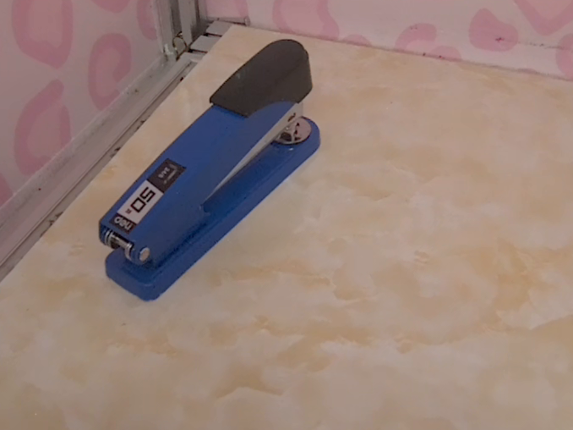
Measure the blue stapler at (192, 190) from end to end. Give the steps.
True size ≈ 14.4 cm
Opposite edges: (107, 273), (310, 77)
Size in the image = √((310 − 107)² + (273 − 77)²) = 282 px
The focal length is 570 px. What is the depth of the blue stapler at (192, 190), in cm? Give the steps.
Depth = focal length × true size ÷ size in the image = 570 × 14.4 ÷ 282 = 29.1 cm
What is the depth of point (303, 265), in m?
0.279
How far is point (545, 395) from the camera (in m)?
0.229
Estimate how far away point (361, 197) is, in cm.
31.6
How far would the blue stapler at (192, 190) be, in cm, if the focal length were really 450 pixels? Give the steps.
Depth = focal length × true size ÷ size in the image = 450 × 14.4 ÷ 282 = 23.0 cm
